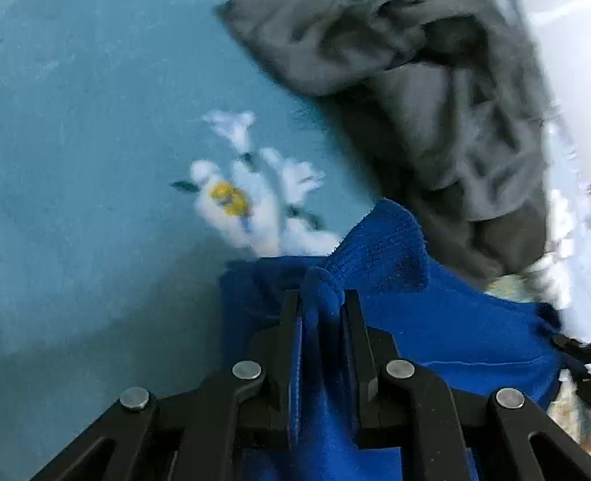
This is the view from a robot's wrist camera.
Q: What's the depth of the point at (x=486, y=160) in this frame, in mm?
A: Around 266 mm
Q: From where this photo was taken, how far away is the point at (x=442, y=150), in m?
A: Around 0.234 m
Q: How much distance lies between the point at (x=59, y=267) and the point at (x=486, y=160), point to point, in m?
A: Around 0.310 m
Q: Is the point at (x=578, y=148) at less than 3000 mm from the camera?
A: Yes
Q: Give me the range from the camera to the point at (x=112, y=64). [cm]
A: Around 17.9 cm
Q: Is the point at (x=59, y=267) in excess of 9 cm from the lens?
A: Yes
